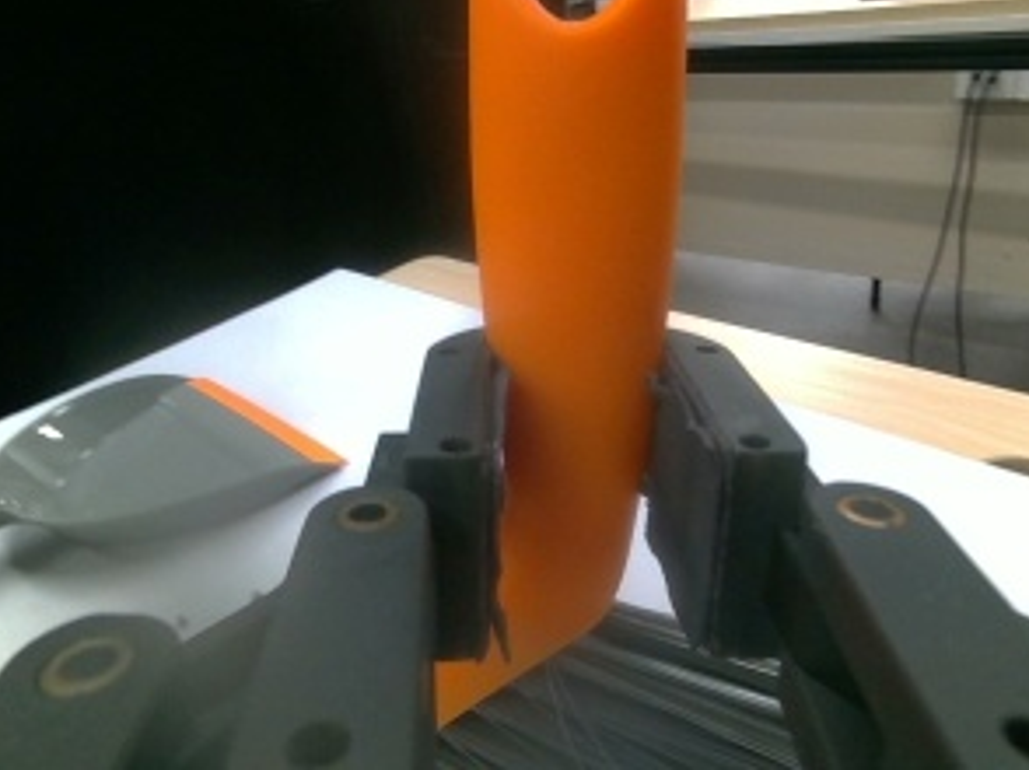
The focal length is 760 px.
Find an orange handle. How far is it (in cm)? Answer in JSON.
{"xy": [579, 82], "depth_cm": 7.7}
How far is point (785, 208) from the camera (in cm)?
152.6
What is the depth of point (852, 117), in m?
1.362
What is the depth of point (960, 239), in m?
1.325
